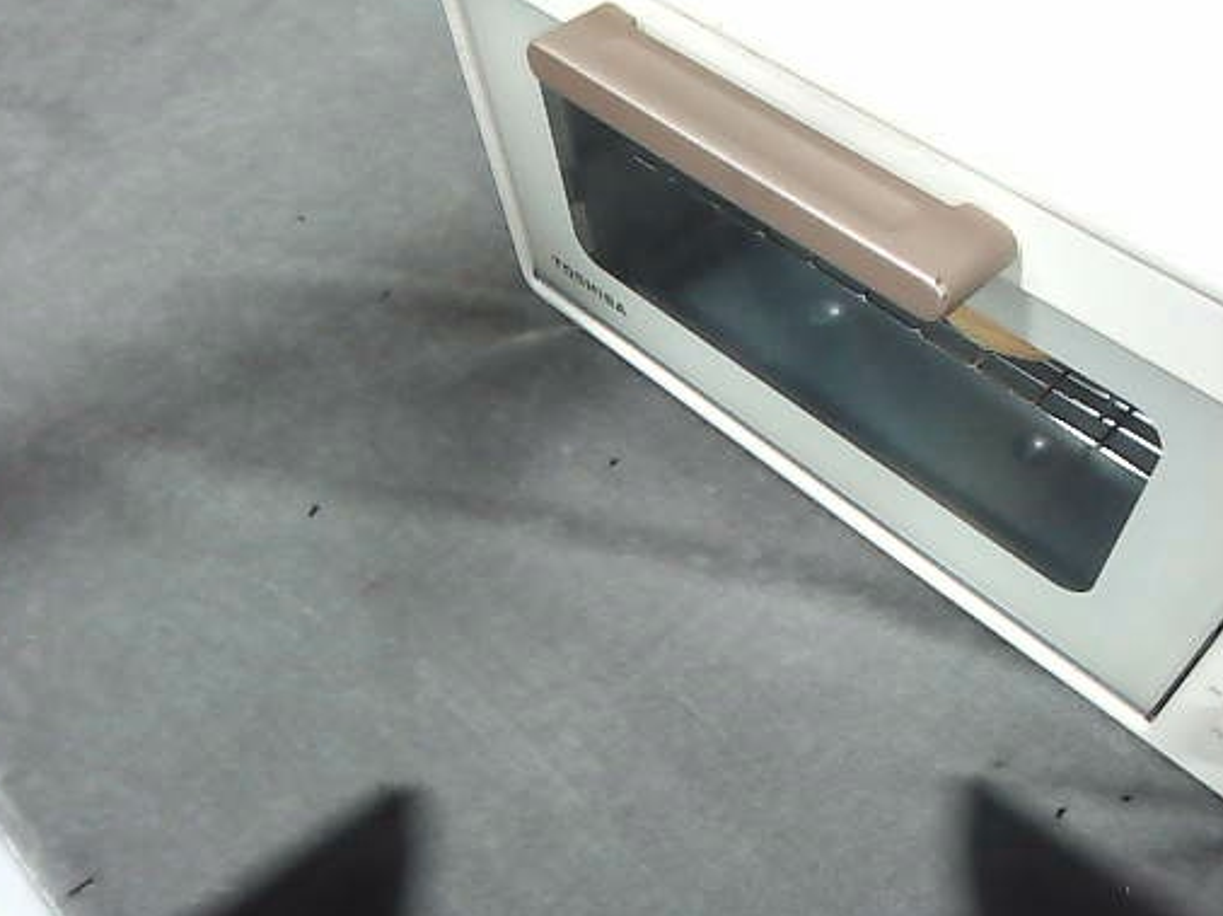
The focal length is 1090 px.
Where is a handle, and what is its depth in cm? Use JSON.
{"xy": [909, 245], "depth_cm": 23.9}
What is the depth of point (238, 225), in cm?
54.0
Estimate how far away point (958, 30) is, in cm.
25.5
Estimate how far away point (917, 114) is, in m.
0.246
